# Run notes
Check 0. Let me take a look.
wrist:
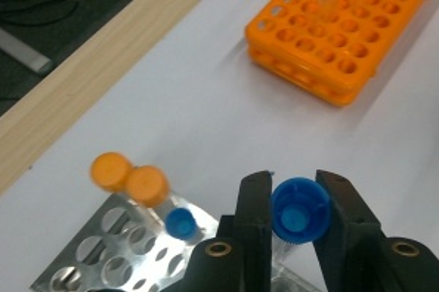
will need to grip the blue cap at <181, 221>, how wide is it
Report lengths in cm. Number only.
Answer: 1.4
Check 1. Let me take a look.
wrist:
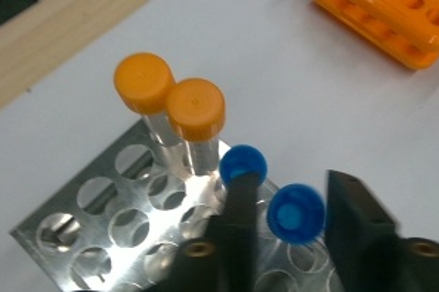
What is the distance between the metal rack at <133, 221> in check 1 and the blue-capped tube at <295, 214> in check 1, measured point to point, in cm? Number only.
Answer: 9.6
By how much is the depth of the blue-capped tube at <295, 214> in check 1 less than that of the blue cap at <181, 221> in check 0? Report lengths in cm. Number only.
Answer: 7.8
